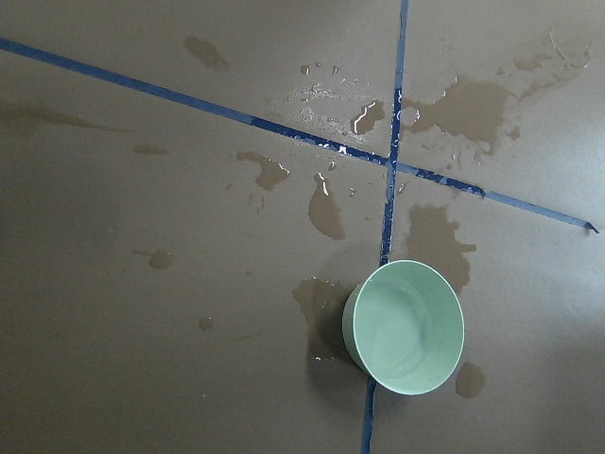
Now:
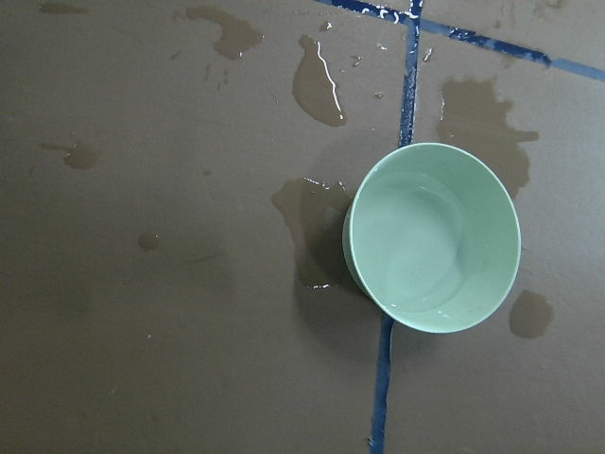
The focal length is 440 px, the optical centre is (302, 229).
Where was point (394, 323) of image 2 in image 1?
[376, 387]
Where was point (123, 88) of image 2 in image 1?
[192, 210]
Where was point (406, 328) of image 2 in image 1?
[385, 390]
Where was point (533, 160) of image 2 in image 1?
[472, 265]
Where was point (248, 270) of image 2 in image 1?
[274, 346]
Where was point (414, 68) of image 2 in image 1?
[392, 198]
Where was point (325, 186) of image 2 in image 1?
[330, 284]
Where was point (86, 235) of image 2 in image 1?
[162, 319]
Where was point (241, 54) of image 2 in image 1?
[274, 186]
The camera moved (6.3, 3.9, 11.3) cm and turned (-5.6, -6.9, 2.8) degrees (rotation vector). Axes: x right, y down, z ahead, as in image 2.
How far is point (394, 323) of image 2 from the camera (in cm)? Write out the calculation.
Same point in image 1: (376, 387)
Lens distortion: small
With the camera's turn undone = (376, 387) rotated by (5.6, 6.9, -2.8) degrees = (436, 339)
Shift in x = 436 - 394 = 42 px
Pixels from centre = 436 - 302 = 134 px
Depth = (focal length * move right - pixels from centre * move ahead) / shift = (440 * 6.3 - 134 * 11.3) / 42 = (2772 - 1514.2) / 42 = 1257.8 / 42 = 29.9 cm
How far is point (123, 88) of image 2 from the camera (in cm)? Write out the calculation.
Same point in image 1: (192, 210)
Lens distortion: small
With the camera's turn undone = (192, 210) rotated by (5.6, 6.9, -2.8) degrees = (244, 172)
Shift in x = 244 - 123 = 121 px
Pixels from centre = 244 - 302 = -58 px
Depth = (focal length * move right - pixels from centre * move ahead) / shift = (440 * 6.3 - (-58) * 11.3) / 121 = (2772 - (-655.4)) / 121 = 3427.4 / 121 = 28.3 cm
